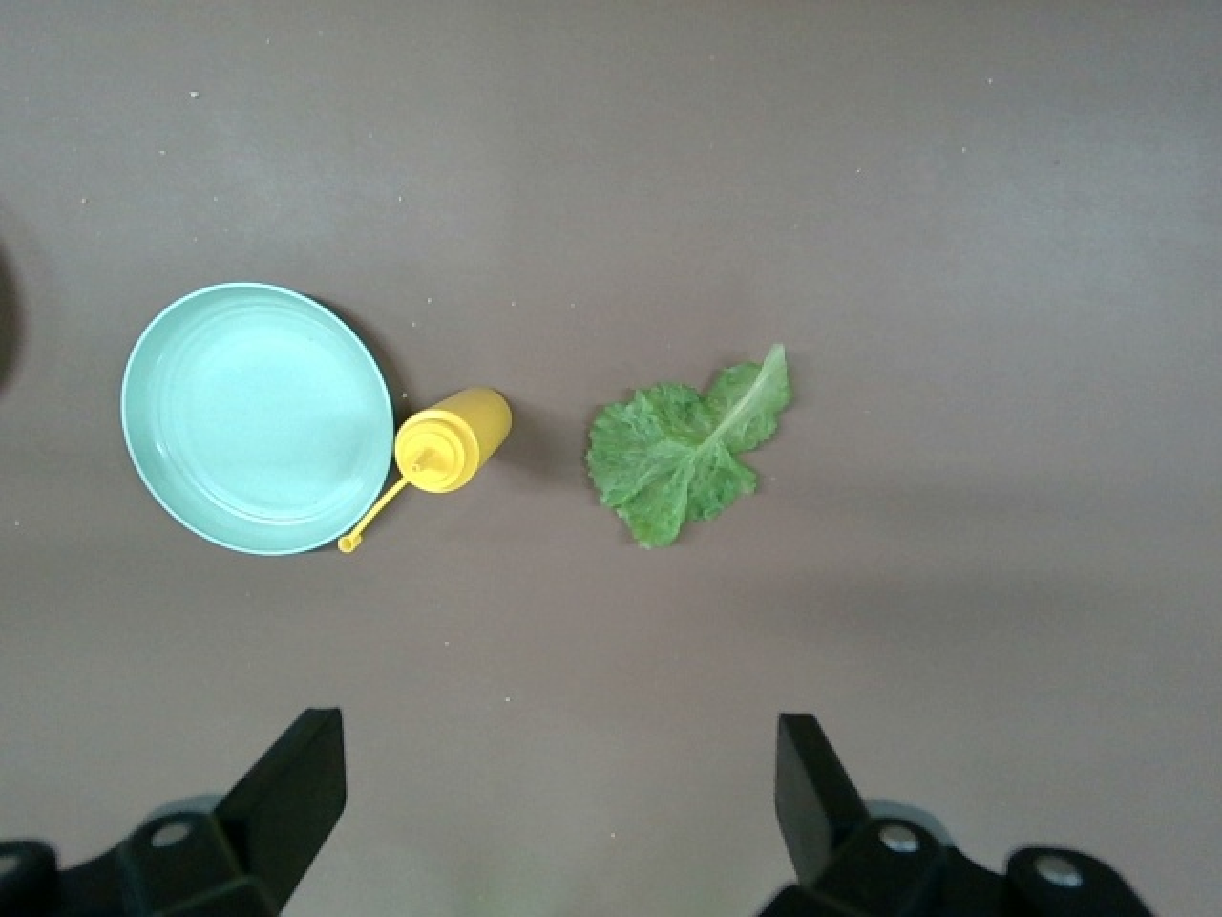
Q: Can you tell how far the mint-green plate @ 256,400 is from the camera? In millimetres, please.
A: about 546 millimetres
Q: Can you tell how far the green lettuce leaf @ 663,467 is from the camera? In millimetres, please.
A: about 539 millimetres
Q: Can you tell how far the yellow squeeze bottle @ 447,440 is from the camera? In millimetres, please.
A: about 401 millimetres
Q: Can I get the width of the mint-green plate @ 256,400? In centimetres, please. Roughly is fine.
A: about 20 centimetres
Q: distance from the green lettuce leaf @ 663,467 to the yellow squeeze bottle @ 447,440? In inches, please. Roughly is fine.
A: about 7 inches
